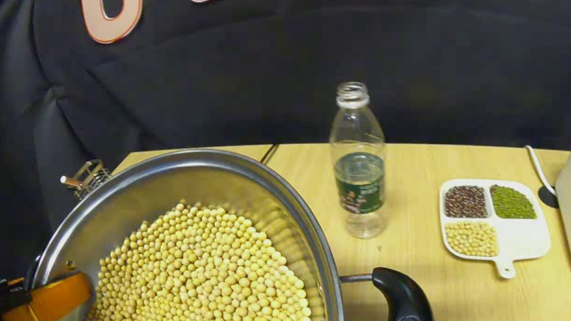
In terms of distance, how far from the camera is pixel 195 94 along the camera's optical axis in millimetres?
677

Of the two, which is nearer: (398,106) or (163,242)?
(163,242)

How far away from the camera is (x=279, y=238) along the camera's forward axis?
19.5 centimetres

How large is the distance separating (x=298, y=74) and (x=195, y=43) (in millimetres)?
237

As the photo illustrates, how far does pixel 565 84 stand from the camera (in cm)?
40.6

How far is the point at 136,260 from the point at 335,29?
502mm

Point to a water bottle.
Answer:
[358,169]

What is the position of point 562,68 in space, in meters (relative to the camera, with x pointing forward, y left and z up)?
(0.391, -0.500, 0.245)

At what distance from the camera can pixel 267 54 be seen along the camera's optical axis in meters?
0.570

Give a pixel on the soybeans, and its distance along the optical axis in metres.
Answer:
(189, 291), 0.187 metres

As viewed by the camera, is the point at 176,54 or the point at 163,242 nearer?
the point at 163,242

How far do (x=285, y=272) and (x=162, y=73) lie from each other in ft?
2.117

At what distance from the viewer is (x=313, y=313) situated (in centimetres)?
15.4

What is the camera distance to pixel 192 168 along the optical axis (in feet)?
0.745

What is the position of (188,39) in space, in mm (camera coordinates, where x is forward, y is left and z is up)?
(584, 218, 295)

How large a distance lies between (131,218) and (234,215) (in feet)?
0.316

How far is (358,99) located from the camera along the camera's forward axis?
249mm

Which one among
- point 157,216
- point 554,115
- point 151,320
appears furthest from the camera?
point 554,115

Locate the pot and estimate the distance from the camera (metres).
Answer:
[142,179], 0.234 metres

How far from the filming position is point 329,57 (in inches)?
21.60
